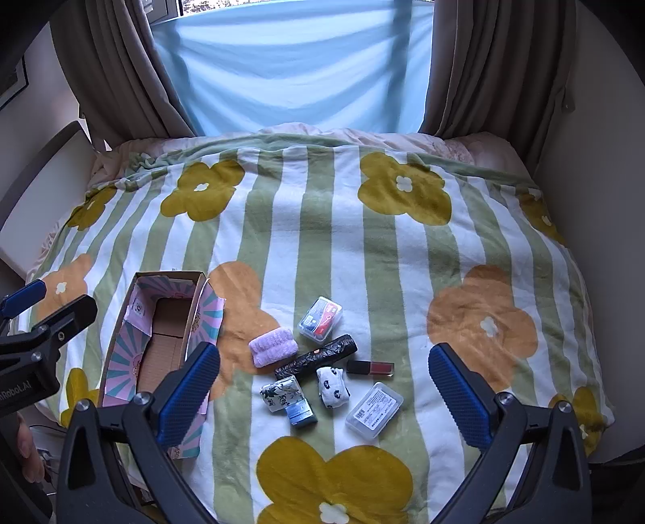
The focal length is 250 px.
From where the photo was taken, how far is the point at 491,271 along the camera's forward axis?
0.458m

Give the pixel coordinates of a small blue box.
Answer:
(301, 412)

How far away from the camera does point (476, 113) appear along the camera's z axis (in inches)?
25.08

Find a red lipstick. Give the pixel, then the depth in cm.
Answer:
[371,368], 39.4 cm

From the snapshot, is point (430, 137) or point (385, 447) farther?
point (430, 137)

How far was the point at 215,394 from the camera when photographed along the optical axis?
0.372 meters

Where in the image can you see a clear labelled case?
[374, 410]

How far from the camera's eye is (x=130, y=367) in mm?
344

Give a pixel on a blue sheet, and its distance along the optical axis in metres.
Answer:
[290,69], 0.728 metres

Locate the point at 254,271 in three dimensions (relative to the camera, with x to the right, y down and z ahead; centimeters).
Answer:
(-14.6, -0.8, 51.2)

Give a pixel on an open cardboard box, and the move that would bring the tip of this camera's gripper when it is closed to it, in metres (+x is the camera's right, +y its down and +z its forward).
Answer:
[163,343], offset (-0.325, 0.103, 0.284)

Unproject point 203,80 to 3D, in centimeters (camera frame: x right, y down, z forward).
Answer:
(-51.3, -83.9, 71.8)

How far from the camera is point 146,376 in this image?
37.0 cm

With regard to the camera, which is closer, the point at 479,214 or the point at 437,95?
the point at 479,214

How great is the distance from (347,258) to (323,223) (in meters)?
0.097

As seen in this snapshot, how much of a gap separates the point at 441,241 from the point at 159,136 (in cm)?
115.9

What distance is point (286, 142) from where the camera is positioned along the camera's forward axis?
0.671 meters

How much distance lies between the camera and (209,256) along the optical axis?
1.716 ft

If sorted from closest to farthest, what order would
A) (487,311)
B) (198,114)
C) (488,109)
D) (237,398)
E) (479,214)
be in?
1. (237,398)
2. (487,311)
3. (479,214)
4. (488,109)
5. (198,114)

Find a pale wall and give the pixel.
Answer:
(597, 161)

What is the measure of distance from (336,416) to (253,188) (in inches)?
22.26

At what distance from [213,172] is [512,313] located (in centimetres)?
89.1

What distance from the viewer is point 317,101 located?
862 millimetres
